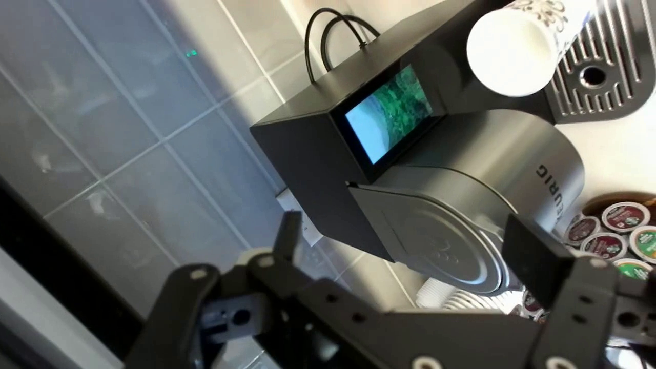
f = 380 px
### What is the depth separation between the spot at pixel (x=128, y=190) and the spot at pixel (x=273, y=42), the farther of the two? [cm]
10.7

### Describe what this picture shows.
A black and silver Keurig coffee machine with a lit screen stands by a grey tiled wall, with a patterned white cup and some coffee pods nearby and a black gripper in the foreground.

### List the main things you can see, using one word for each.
Keurig, screen, cup, grate, pods, tiles, cable, gripper

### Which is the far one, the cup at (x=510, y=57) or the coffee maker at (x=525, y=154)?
cup

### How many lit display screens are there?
Just one

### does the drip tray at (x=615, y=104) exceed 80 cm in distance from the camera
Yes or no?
no

